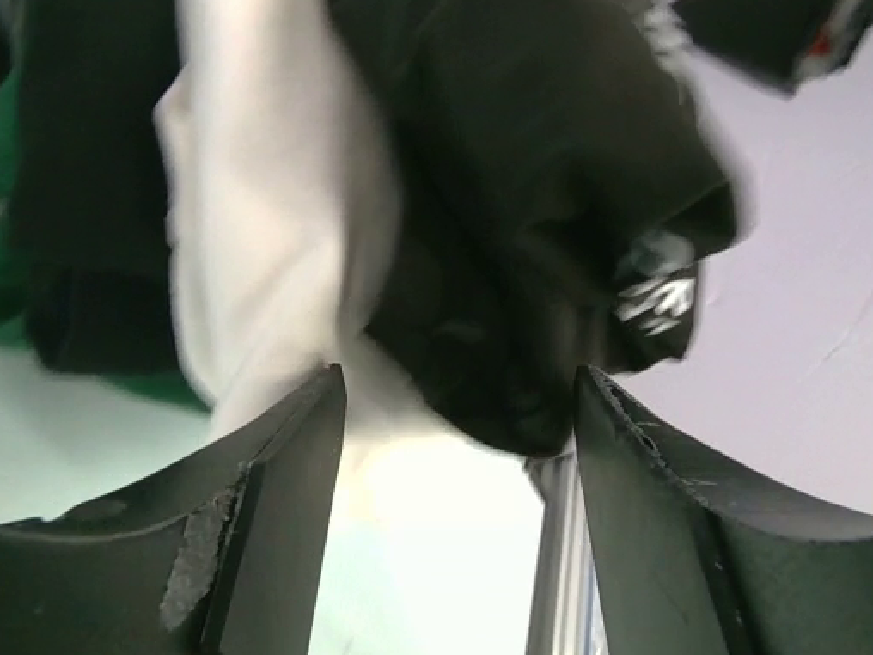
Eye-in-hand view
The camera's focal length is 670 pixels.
Query: Along the direction of approach, how far does the white shirt at <255, 143> lie ahead of the tips, in meters? No need to be exact. Just the number.
Result: 0.03
Query: How should I move, left or right, to get my gripper in line with the white shirt at <255, 143>?
Result: left
